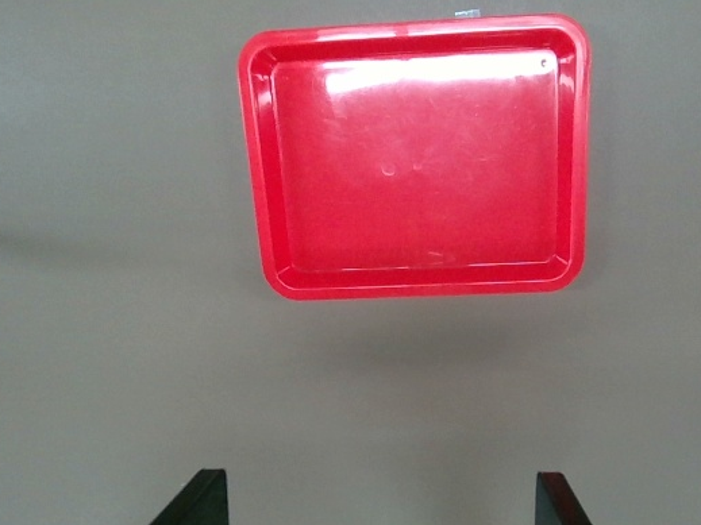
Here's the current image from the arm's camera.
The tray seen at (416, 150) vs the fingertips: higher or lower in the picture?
higher
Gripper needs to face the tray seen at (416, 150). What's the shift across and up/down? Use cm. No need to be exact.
right: 1 cm, then up: 17 cm
